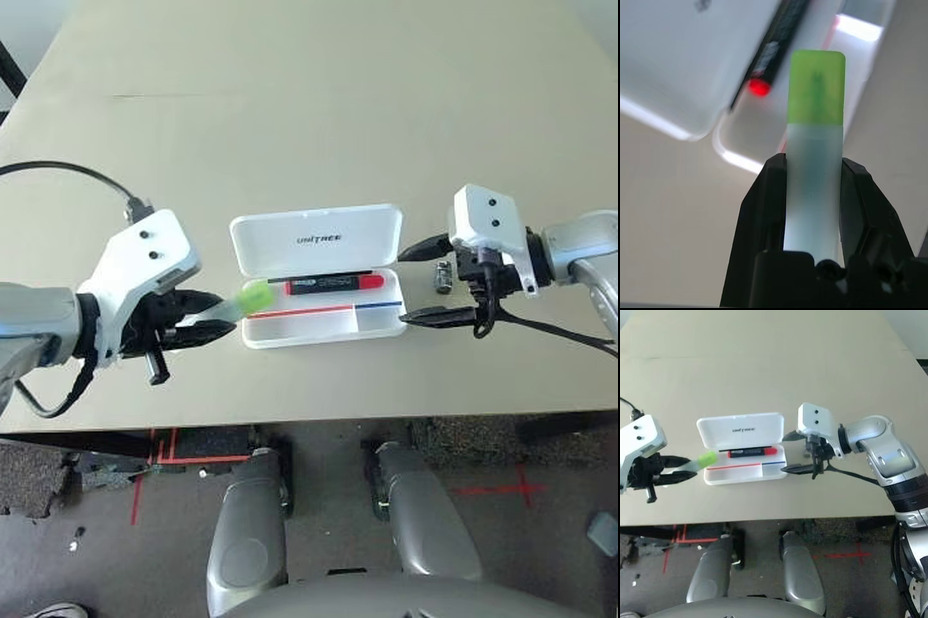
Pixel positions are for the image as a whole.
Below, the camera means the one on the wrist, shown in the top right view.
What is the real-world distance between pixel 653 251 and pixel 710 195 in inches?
2.20

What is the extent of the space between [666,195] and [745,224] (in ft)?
0.468

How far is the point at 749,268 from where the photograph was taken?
0.063m

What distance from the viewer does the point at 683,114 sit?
0.547 ft

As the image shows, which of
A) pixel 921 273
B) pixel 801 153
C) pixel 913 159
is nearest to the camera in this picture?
pixel 921 273

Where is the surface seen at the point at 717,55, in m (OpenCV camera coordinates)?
(-0.040, -0.069, 0.181)

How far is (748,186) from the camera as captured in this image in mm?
192

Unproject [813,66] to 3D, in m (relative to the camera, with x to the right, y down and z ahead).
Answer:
(0.016, -0.035, 0.100)

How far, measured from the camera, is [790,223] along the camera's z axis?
0.337 ft

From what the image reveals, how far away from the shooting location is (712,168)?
0.650 feet

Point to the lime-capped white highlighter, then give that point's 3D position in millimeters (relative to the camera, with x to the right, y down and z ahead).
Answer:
(814,147), at (16, -2, 101)

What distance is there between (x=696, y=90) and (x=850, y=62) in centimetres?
12.2

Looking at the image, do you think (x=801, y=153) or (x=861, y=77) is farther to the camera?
(x=861, y=77)

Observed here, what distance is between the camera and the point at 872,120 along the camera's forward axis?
19.3cm

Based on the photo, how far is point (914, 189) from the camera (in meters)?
0.177

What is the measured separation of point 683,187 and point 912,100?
19.0 centimetres

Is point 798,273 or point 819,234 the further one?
point 819,234

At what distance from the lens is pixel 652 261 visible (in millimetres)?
188
